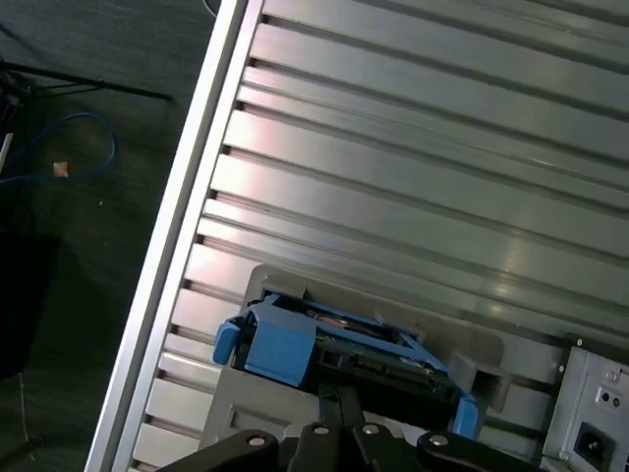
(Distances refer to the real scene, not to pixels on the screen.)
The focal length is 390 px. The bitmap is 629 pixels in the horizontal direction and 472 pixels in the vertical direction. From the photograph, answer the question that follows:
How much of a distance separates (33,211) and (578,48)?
137.6cm

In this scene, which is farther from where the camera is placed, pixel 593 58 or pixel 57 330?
pixel 57 330

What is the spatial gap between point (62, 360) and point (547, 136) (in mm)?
1341

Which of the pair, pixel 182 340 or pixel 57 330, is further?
pixel 57 330

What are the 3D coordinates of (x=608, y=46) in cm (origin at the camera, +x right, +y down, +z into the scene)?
(24.9, -16.5, 32.6)

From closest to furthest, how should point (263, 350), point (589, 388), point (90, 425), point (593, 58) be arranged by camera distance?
point (263, 350) → point (589, 388) → point (593, 58) → point (90, 425)

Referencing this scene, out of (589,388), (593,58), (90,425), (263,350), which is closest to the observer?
(263,350)

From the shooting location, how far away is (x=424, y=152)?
0.328 m

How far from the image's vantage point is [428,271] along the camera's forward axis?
32.6 cm

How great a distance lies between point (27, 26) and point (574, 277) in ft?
5.169

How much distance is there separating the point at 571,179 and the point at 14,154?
1.432 meters

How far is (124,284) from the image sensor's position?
115.5 cm

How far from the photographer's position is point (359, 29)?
332mm

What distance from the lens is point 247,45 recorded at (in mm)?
333

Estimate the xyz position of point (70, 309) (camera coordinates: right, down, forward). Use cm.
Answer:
(-73.6, 20.6, 115.9)

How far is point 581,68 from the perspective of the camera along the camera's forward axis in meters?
0.327

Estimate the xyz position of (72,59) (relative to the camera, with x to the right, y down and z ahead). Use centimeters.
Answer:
(-75.5, -56.4, 119.5)

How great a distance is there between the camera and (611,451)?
0.872 feet

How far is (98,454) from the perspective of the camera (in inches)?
12.88

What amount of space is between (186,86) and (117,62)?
235 mm

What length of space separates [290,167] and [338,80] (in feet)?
0.281

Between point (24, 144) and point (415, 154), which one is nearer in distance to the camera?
point (415, 154)

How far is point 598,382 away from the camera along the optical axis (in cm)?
29.3
